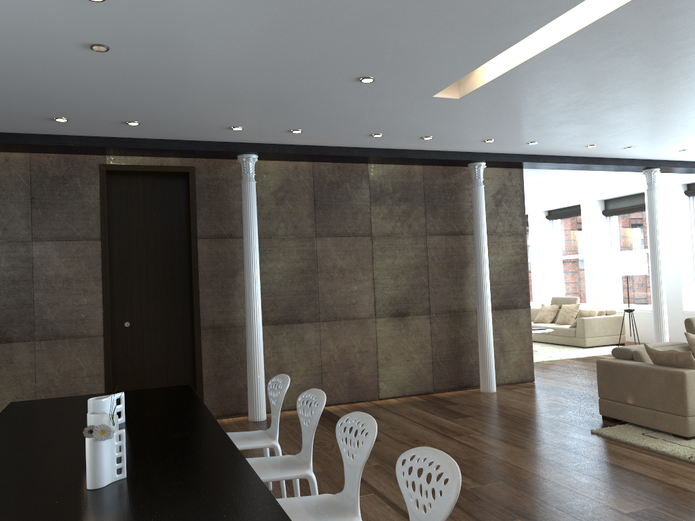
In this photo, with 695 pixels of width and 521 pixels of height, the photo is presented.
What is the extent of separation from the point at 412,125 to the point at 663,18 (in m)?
2.65

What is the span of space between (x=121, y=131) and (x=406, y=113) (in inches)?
108

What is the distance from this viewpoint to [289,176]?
7.06 meters

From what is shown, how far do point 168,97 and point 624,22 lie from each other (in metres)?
3.35

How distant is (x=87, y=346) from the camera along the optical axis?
6.21 meters

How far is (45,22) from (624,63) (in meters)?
3.93

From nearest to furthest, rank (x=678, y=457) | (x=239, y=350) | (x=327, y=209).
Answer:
(x=678, y=457) < (x=239, y=350) < (x=327, y=209)

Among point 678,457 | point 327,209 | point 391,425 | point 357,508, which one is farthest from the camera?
point 327,209

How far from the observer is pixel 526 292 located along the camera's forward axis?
26.7 ft

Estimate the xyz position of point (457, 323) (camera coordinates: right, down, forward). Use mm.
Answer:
(1421, 818, 7755)

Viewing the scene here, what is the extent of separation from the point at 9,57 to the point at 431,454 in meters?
3.64

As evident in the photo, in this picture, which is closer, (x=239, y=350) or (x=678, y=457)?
(x=678, y=457)

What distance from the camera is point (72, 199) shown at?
6232mm

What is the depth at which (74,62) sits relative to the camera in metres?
4.02

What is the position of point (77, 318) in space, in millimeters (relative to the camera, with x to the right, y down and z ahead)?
(-2776, 597, 6192)

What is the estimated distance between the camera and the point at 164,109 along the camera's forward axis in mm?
5157

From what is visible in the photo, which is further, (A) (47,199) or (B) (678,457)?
(A) (47,199)

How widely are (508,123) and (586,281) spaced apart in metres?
8.21

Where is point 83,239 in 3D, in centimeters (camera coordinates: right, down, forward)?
(-274, -22, 624)

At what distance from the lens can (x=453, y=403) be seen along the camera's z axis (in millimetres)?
6964

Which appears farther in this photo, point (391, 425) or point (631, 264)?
point (631, 264)

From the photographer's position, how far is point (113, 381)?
6499mm

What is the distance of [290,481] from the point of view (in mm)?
4446
